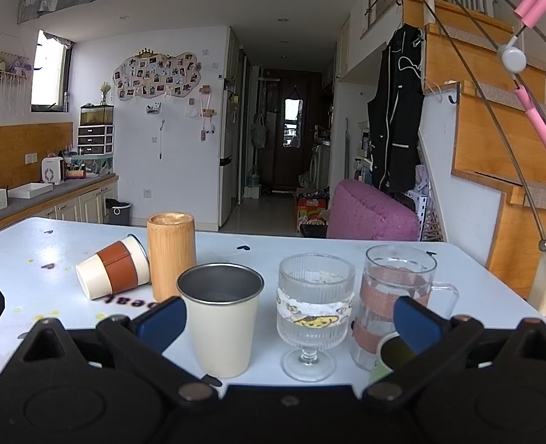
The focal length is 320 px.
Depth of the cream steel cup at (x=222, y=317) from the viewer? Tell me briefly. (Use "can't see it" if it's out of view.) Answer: 27 cm from the camera.
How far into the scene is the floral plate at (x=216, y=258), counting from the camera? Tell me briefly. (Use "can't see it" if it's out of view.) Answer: can't see it
